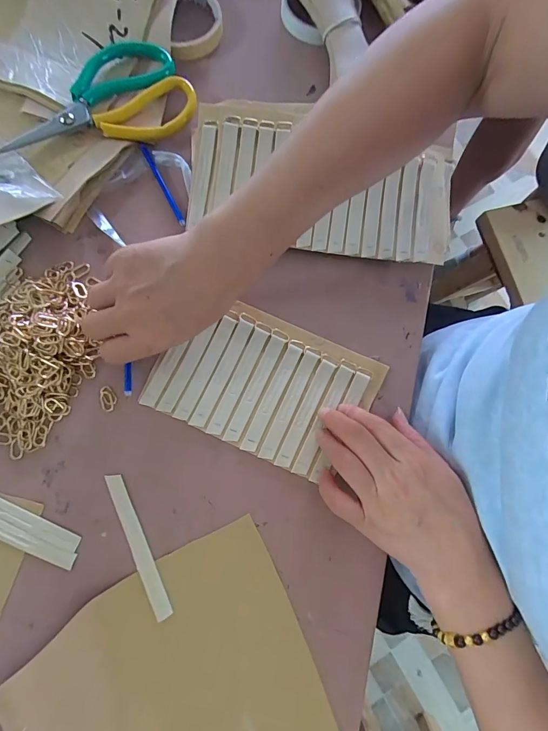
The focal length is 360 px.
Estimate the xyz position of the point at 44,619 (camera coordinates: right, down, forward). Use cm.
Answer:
(-17.3, 19.2, 26.9)

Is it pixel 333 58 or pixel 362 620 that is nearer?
pixel 362 620

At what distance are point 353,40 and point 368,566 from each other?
1.636ft

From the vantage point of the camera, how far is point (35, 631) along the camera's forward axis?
26.7 cm

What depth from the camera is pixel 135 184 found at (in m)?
0.34

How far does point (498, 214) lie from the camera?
0.64 metres

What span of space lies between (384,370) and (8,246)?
0.35 m

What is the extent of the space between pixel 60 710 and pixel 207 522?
0.15 m

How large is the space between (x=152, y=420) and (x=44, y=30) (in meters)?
0.41

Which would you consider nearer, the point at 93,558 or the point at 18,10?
the point at 93,558

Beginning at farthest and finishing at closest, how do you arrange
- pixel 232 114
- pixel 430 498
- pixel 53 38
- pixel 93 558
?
pixel 53 38 → pixel 232 114 → pixel 93 558 → pixel 430 498

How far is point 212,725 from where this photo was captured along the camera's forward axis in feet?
0.86

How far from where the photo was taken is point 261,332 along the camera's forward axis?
1.053 ft

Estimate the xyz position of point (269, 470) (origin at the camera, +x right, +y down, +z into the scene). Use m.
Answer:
(-0.003, 0.089, 0.300)

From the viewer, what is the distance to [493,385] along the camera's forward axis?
10.48 inches

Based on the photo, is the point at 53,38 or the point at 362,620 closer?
the point at 362,620

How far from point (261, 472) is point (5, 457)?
21.0cm

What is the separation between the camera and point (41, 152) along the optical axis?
0.33 metres

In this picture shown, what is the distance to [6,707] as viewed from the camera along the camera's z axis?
0.799 feet

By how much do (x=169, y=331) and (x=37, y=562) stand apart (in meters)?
0.21

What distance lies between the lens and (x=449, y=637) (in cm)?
23.7

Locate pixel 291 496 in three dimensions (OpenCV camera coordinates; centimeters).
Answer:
(1.4, 10.9, 29.8)

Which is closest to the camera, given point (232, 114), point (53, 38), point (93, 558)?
point (93, 558)
